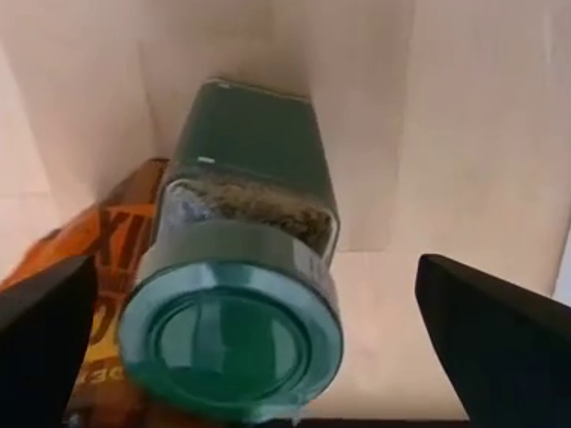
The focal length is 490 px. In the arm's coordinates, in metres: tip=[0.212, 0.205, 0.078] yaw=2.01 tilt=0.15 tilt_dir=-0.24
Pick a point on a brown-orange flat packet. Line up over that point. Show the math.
Brown-orange flat packet: pixel (120, 238)
Where the gripper would land: (262, 279)
Offset right in the image: about -0.046 m
Offset up in the image: about -0.017 m (measured parallel to the ground, though from here the point appears above the landing spot)
Image right, in the arm's axes = (cos(yaw), sin(yaw)) = (cos(2.01), sin(2.01)) = (-0.425, 0.905)
Image up, in the arm's axes = (-sin(yaw), cos(yaw)) = (-0.905, -0.425)
Move = offset right * image right + offset up * image up = -0.046 * (-0.425, 0.905) + (-0.017) * (-0.905, -0.425) = (0.035, -0.034) m
Goal = tip + move = (0.212, 0.205) + (0.035, -0.034) = (0.247, 0.171) m
Length of the move = sqrt(0.035^2 + (-0.034)^2) = 0.049 m
Lined up before moving (within 0.02 m)? 0.049 >= 0.02, so no
